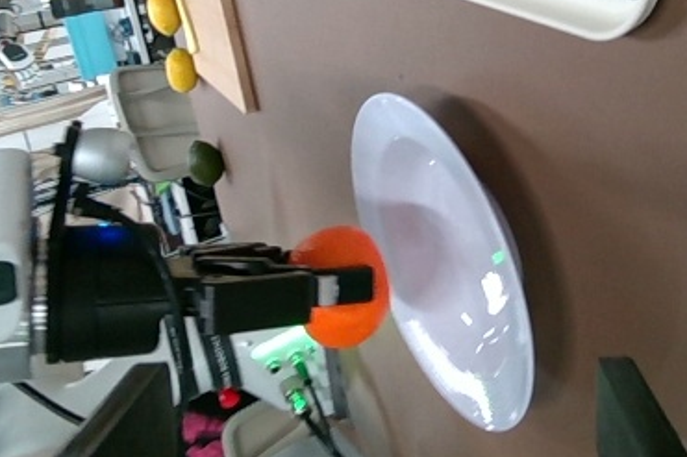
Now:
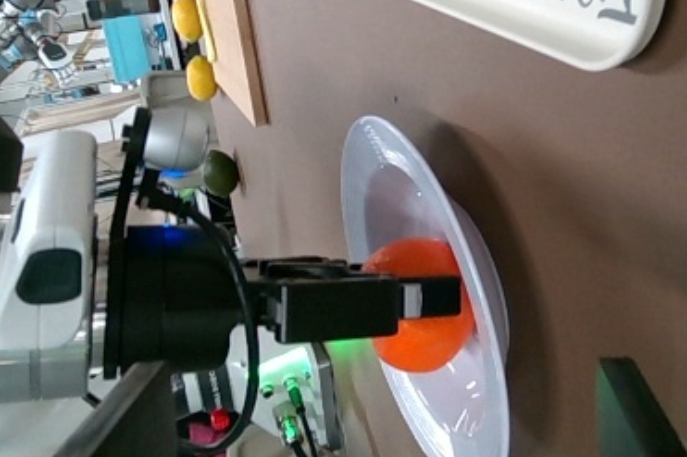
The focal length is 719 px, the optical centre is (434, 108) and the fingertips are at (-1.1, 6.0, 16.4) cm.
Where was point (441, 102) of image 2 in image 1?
[449, 78]
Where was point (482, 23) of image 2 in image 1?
[489, 2]
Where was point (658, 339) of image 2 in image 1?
[666, 270]
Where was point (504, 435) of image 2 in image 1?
[528, 370]
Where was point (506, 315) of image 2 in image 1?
[520, 267]
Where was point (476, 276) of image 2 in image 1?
[497, 230]
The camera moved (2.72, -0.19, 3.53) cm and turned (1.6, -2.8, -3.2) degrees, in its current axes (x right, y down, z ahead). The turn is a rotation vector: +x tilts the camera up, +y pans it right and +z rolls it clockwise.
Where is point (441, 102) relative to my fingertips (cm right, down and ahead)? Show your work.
In image 1: (449, 78)
Lens distortion: small
Without the rotation = (449, 78) rotated by (-1.6, 2.8, 3.2) degrees = (485, 100)
Disparity in x = 485 - 441 = 44 px
Pixels from centre = 485 - 434 = 51 px
Depth = (focal length × move right - pixels from centre × move ahead) / disparity = (719 × 2.72 - 51 × 3.53) / 44 = (1955.68 - 180.03) / 44 = 1775.65 / 44 = 40.4 cm
Right of the camera = (x - centre x) × depth / focal length = (441 - 434) × 40.4 / 719 = 0.4 cm
Down from the camera = (y - centre y) × depth / focal length = (102 - 108) × 40.4 / 719 = -0.3 cm
From the fingertips = (right, down, depth) - fingertips = (0.4, -0.3, 40.4) - (-1.1, 6.0, 16.4) = (1.5, -6.3, 24.0) cm
If I closed now, would that point be between the fingertips? no
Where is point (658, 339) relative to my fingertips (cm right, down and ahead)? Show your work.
In image 1: (666, 270)
Lens distortion: small
Without the rotation = (666, 270) rotated by (-1.6, 2.8, 3.2) degrees = (697, 308)
Disparity in x = 697 - 658 = 39 px
Pixels from centre = 697 - 434 = 263 px
Depth = (focal length × move right - pixels from centre × move ahead) / disparity = (719 × 2.72 - 263 × 3.53) / 39 = (1955.68 - 928.39) / 39 = 1027.29 / 39 = 26.3 cm
Right of the camera = (x - centre x) × depth / focal length = (658 - 434) × 26.3 / 719 = 8.2 cm
Down from the camera = (y - centre y) × depth / focal length = (339 - 108) × 26.3 / 719 = 8.4 cm
From the fingertips = (right, down, depth) - fingertips = (8.2, 8.4, 26.3) - (-1.1, 6.0, 16.4) = (9.3, 2.4, 9.9) cm
If I closed now, would that point be between the fingertips? no
